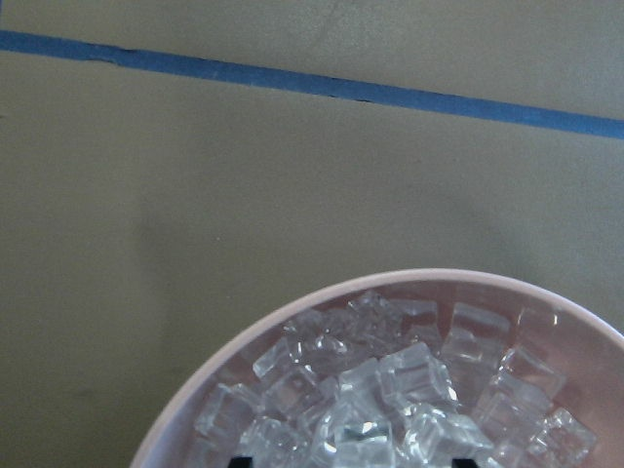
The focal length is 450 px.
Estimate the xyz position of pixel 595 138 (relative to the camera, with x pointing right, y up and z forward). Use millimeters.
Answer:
(154, 51, 246)

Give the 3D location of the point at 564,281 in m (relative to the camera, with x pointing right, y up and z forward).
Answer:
(0.137, -0.027, 0.246)

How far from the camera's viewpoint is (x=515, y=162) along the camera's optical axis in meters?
0.243

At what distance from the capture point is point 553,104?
0.244 meters

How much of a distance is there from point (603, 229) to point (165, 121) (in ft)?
0.795

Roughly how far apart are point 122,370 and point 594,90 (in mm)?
293

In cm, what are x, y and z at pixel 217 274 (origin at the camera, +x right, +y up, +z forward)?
(-4.9, -2.2, 23.4)

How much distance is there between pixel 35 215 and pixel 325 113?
0.157m

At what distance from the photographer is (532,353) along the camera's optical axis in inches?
7.42

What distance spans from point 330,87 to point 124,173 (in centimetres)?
11.5

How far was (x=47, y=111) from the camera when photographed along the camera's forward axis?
227 mm

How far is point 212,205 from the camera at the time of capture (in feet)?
0.766

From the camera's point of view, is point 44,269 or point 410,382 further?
point 44,269

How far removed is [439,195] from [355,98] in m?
0.068

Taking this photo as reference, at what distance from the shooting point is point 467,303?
0.621 feet

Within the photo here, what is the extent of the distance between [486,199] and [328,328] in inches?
4.67

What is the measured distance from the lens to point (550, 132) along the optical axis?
0.244 meters

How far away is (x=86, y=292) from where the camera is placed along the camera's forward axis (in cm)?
23.0

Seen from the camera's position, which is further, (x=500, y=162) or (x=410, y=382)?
(x=500, y=162)

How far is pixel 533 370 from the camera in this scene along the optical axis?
189 millimetres
